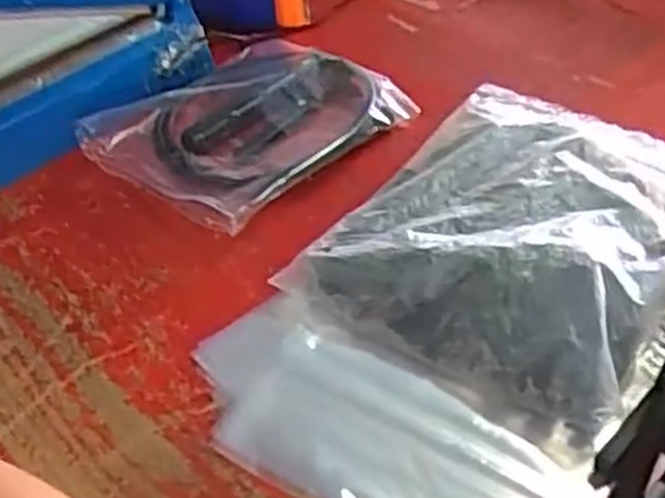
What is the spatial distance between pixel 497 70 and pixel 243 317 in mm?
474

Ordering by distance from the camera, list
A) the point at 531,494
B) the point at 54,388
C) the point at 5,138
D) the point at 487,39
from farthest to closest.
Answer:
1. the point at 487,39
2. the point at 5,138
3. the point at 54,388
4. the point at 531,494

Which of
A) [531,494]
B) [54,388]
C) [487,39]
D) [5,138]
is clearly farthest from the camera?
[487,39]

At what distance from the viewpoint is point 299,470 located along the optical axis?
616mm

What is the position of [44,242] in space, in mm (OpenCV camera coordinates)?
(-267, -6, 795)

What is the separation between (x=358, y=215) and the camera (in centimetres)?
75.5

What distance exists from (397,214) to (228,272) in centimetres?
15.8

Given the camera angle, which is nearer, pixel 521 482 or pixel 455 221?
pixel 521 482

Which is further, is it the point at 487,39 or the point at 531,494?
the point at 487,39

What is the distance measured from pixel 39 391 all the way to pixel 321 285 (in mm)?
238

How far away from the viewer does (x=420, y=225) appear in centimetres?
74.2

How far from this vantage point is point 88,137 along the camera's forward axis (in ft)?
2.825

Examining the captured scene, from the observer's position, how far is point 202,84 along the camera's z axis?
933 mm

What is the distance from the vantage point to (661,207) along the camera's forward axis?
77.2 centimetres

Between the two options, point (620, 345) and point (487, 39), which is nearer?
point (620, 345)

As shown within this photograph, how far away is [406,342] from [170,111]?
14.85 inches

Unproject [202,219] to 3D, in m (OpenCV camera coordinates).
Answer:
(-0.121, -0.028, 0.800)

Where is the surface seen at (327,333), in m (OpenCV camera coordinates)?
(-0.004, 0.069, 0.704)

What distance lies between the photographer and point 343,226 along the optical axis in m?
0.746

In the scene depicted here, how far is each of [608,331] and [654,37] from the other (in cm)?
52.6

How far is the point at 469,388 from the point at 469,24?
21.82 inches

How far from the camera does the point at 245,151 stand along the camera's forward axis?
2.829 feet

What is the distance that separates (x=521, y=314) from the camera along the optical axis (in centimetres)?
65.9
